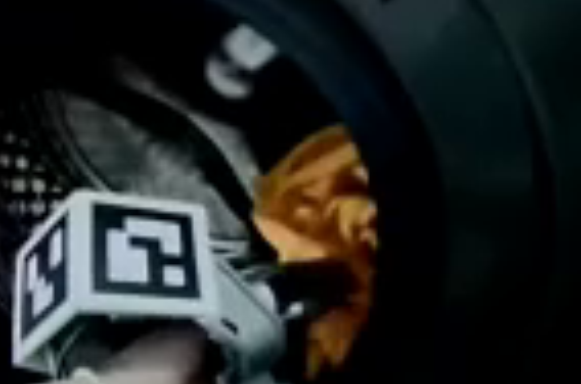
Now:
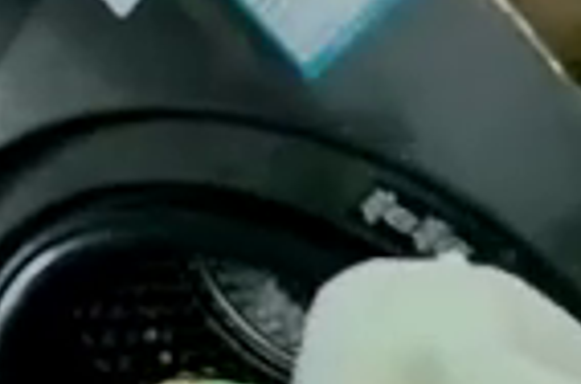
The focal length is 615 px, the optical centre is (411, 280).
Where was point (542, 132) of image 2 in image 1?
out of view
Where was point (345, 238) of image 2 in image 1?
out of view
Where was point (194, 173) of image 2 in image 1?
out of view
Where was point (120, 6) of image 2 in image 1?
out of view
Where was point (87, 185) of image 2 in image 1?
out of view
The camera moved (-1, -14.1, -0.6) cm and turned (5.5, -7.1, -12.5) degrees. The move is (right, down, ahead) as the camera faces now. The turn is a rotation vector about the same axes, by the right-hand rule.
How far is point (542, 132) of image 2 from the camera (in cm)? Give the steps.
In image 1: out of view, so can't triangulate
Estimated depth ≈ 24.4 cm
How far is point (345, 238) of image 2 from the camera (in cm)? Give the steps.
In image 1: out of view, so can't triangulate
Estimated depth ≈ 28.0 cm
